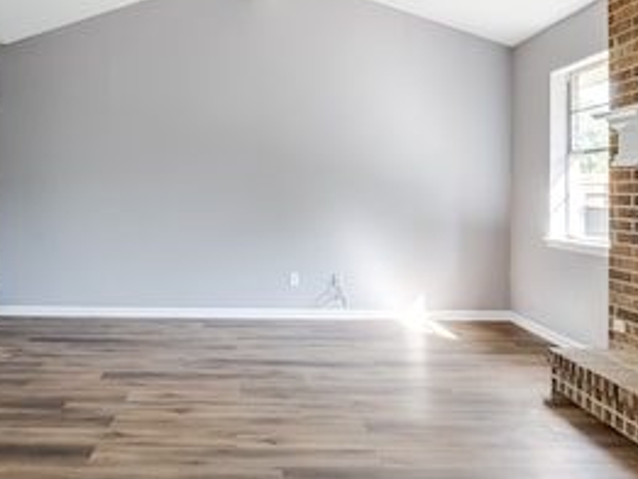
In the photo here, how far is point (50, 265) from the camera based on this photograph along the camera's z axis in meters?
5.78

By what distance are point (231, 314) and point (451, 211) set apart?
2096 mm

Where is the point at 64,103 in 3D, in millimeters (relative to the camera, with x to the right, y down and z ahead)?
(-2224, -1190, 5696)

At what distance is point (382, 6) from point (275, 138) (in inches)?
58.0

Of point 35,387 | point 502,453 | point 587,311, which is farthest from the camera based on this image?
point 587,311

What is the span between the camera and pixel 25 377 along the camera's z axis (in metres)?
3.96

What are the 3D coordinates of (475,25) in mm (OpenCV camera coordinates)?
(1283, -1802, 5725)

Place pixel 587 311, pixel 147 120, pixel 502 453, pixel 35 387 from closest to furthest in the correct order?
1. pixel 502 453
2. pixel 35 387
3. pixel 587 311
4. pixel 147 120

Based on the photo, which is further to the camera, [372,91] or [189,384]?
[372,91]

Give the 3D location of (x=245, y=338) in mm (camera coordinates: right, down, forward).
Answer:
(-565, 718, 5121)

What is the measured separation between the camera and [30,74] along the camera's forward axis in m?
5.65

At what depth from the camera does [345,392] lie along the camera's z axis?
152 inches

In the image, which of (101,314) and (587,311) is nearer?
(587,311)

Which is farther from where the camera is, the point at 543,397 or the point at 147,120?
the point at 147,120

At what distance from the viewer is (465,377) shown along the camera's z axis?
4214 mm

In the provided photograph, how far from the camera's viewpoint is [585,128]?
200 inches

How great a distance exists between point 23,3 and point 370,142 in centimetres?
303

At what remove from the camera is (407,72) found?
5940 mm

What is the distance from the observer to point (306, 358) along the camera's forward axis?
4602mm

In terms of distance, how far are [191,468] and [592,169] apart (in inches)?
142

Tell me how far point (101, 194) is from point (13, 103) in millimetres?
1106

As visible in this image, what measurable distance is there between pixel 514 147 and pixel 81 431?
4.31 metres

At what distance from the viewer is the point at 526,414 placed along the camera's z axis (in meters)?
3.56
